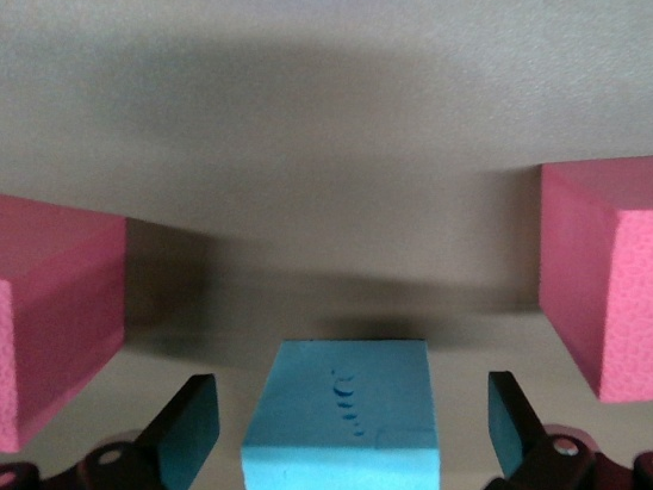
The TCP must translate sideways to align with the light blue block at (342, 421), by 0.3 cm to the left.
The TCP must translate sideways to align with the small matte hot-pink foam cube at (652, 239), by 7.9 cm to the right.
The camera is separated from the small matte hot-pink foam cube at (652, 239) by 11.8 cm.
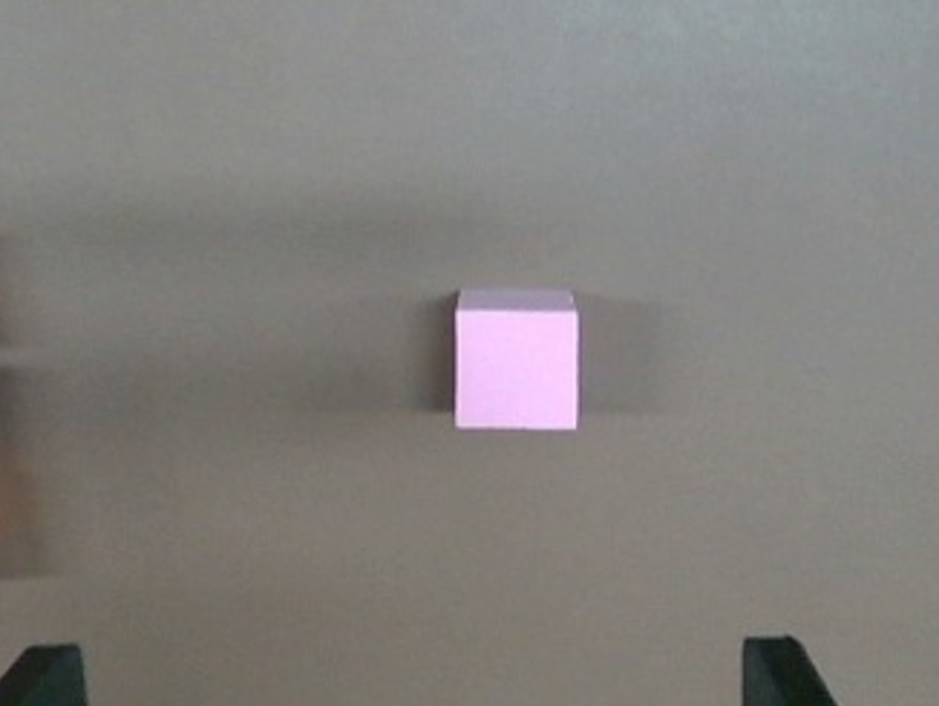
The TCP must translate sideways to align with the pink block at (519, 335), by 2.9 cm to the right.
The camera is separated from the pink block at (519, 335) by 54.2 cm.
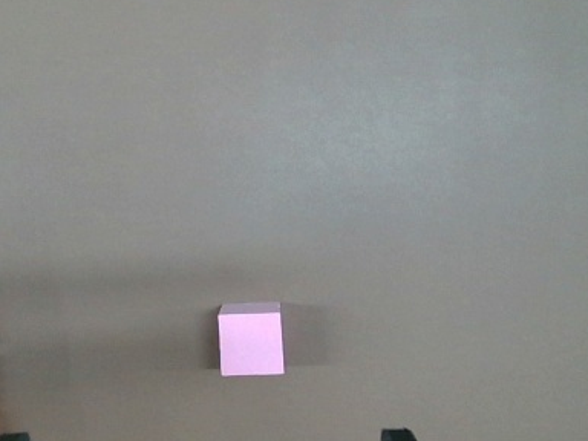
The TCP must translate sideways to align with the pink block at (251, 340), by 1.9 cm to the right.
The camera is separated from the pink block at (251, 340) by 56.2 cm.
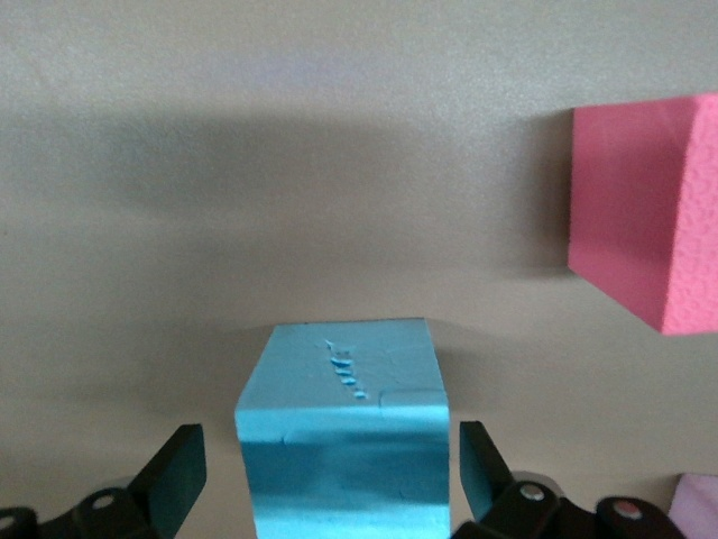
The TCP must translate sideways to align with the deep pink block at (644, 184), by 8.7 cm to the right.
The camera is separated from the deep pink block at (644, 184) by 11.6 cm.
